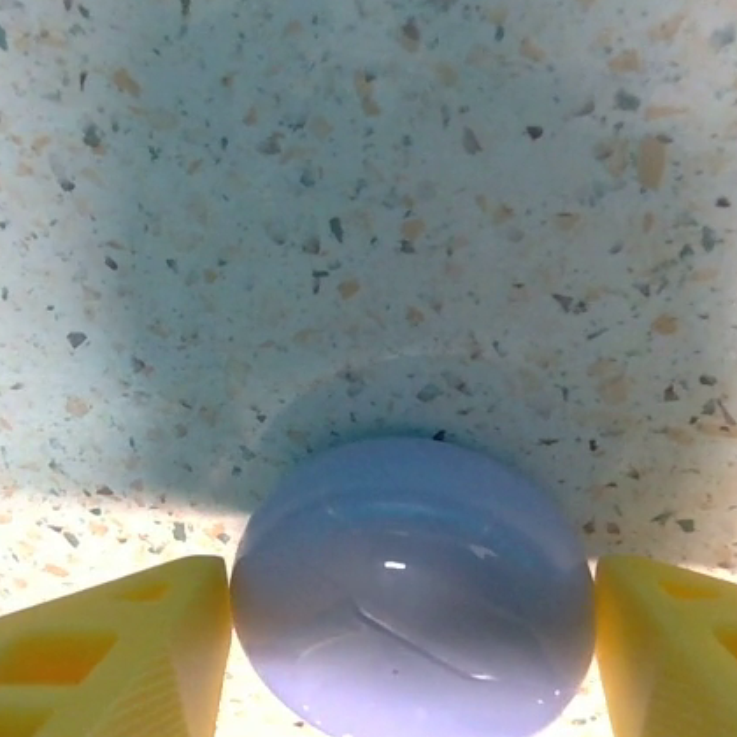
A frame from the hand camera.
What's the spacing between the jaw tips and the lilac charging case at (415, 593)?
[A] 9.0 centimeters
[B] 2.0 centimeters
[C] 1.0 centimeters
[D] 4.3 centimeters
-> [C] 1.0 centimeters
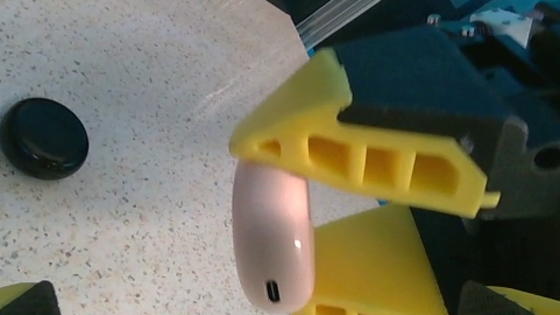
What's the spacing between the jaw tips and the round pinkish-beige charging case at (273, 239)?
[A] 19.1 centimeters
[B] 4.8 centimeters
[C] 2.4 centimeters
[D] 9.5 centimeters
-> [C] 2.4 centimeters
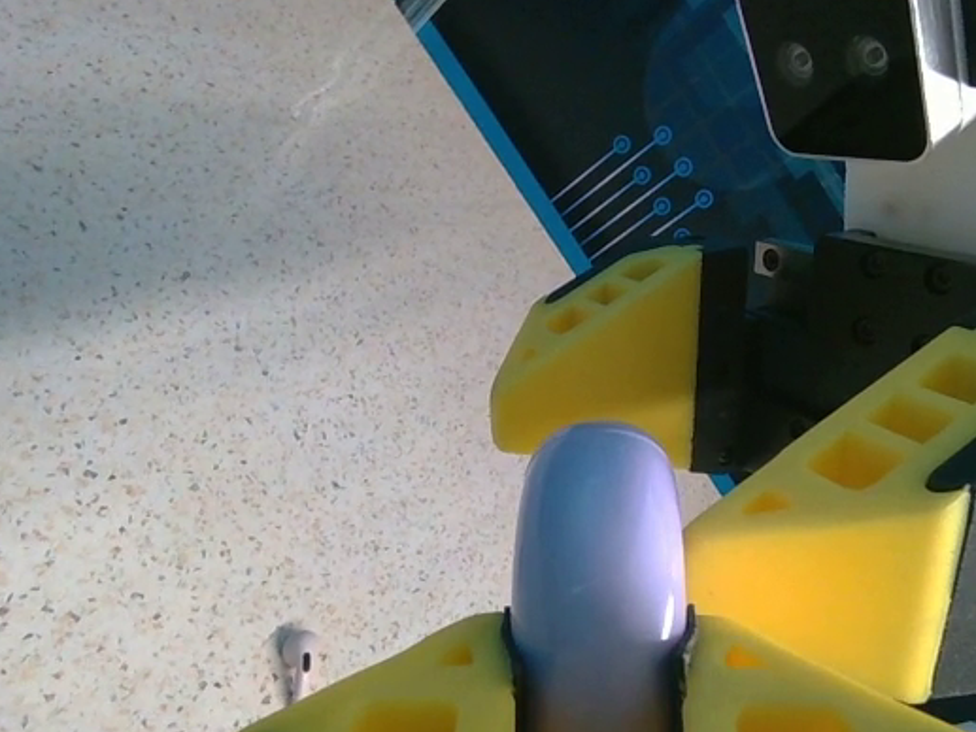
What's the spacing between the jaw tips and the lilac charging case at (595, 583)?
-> 2.1 centimeters
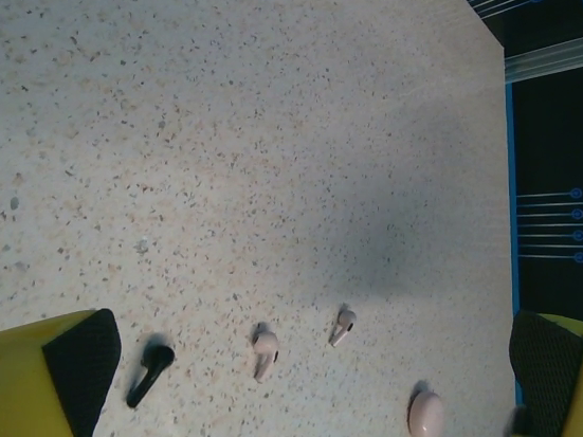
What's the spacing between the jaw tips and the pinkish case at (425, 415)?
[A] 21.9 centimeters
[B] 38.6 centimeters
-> [B] 38.6 centimeters
